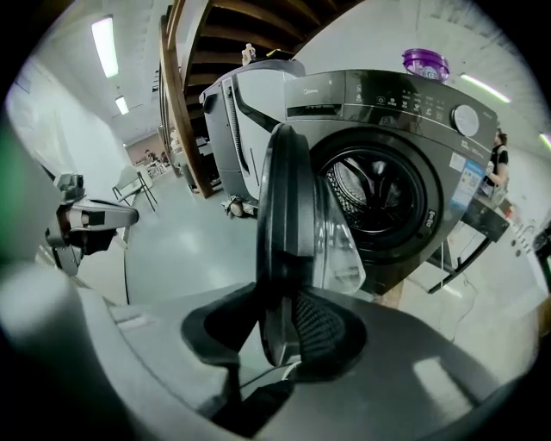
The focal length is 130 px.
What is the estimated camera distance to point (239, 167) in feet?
2.608

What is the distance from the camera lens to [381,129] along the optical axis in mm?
211

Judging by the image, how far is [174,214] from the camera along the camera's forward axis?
142.2 centimetres

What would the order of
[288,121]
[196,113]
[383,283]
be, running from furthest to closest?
[196,113], [383,283], [288,121]

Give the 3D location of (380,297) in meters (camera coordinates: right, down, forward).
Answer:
(0.543, 0.400, 0.510)

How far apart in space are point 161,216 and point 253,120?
1761 mm

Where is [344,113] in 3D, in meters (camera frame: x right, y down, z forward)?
(0.169, -0.268, 0.246)

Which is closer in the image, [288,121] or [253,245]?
[288,121]

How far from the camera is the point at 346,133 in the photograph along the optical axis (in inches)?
10.70

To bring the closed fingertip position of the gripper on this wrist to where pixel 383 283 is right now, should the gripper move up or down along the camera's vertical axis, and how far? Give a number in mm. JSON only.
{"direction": "down", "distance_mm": 237}

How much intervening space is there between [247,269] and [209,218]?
0.739 m

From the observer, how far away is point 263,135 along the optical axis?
1.980ft

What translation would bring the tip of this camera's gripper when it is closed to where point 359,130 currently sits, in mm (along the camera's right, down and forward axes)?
(208, -273, 141)

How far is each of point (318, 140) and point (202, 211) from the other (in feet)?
4.592

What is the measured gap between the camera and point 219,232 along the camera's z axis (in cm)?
107.5

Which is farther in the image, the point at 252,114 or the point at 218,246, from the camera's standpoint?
the point at 218,246

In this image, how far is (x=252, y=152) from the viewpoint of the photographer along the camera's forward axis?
26.86 inches

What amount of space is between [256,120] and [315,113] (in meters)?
0.403

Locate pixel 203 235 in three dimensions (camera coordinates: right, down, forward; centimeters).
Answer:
(-65.4, 13.2, 107.2)

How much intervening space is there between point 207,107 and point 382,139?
934 millimetres

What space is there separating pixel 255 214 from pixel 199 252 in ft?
1.827

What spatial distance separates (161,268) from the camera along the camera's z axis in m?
0.855

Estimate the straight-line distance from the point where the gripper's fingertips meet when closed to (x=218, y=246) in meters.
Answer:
0.979

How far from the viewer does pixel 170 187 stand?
2210 mm

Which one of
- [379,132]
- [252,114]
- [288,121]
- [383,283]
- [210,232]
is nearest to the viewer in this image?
[379,132]

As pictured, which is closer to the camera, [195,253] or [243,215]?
[195,253]

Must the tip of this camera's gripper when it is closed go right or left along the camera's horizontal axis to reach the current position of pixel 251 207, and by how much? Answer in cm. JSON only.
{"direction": "left", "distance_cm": 19.6}
